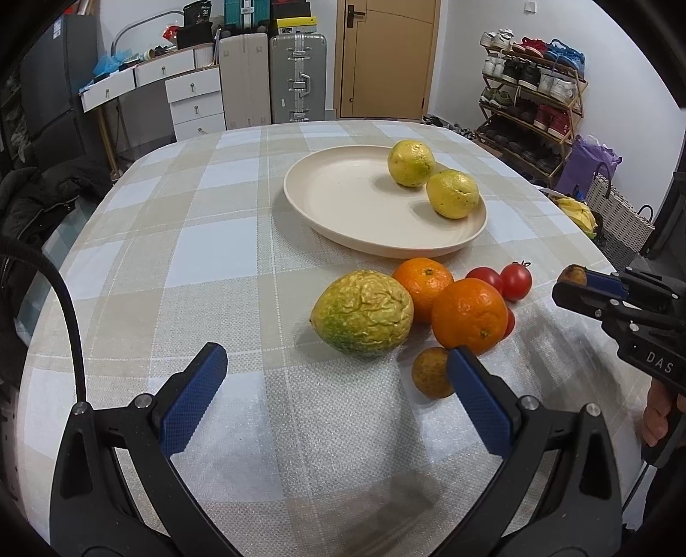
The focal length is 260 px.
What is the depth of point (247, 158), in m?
0.336
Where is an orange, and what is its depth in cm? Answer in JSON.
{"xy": [470, 312], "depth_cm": 11.0}
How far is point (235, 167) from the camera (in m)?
0.315
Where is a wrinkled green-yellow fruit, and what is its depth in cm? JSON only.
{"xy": [363, 314], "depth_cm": 11.7}
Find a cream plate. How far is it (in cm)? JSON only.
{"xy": [344, 192], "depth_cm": 26.2}
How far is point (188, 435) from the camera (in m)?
0.065
